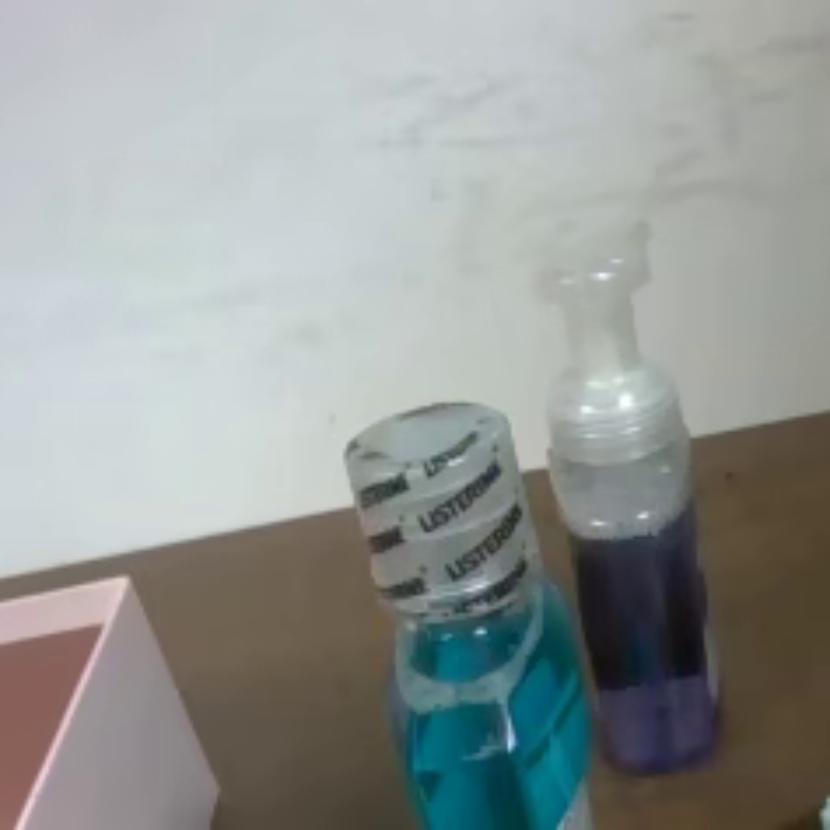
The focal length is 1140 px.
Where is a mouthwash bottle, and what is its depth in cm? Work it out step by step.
Position in the image: (495, 719)
Edge pixels: (416, 800), (588, 767)
Apparent span = √((588 - 416)² + (800 - 767)²) = 175 px
Real span ≈ 3.5 cm
Distance from the camera = focal length · real span / apparent span = 1140 · 3.5 / 175 = 22.8 cm
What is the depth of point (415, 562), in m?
0.205
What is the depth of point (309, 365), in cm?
59.5
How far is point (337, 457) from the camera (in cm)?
62.0
